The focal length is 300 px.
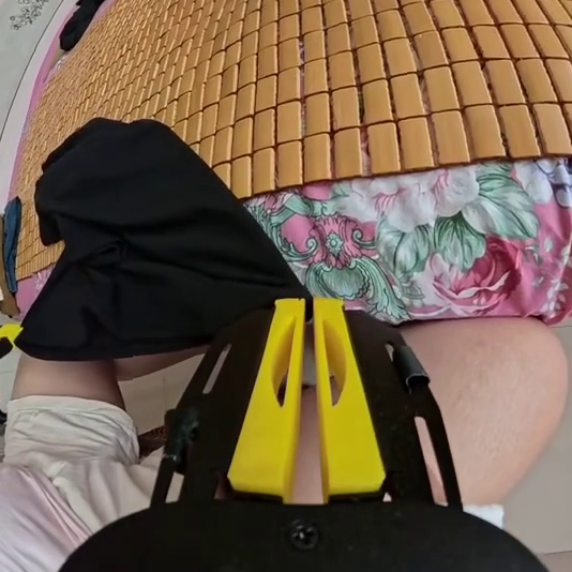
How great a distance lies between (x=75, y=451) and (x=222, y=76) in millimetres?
471

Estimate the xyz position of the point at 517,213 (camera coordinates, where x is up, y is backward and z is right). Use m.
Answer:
(0.049, -0.157, 0.150)

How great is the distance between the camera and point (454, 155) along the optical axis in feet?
0.578

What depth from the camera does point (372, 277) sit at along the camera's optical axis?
0.216m

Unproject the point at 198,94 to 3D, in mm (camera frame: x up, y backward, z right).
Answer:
(227, -313, -106)

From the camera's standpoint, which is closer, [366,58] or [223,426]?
[223,426]

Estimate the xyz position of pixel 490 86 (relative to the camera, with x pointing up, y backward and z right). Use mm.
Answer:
(149, -160, 146)

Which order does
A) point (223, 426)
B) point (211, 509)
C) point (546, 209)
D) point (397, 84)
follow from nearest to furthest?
1. point (211, 509)
2. point (223, 426)
3. point (546, 209)
4. point (397, 84)

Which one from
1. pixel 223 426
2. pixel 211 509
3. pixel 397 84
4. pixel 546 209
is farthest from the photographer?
pixel 397 84

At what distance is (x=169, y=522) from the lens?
44mm

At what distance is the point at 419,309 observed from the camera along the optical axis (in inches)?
8.35

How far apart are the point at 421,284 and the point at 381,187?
0.076 m

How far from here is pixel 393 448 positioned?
61mm

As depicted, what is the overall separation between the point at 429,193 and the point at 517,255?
2.93 inches

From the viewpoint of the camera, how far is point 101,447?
12.27 inches

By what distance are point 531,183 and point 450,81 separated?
3.80 inches

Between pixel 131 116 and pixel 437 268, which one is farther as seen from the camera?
pixel 131 116

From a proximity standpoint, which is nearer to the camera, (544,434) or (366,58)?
(544,434)

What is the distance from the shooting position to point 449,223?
183 mm

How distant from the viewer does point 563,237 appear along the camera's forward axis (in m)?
0.141

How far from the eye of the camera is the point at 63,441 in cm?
29.5

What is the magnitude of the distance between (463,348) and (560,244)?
100 mm

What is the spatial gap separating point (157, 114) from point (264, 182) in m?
0.238
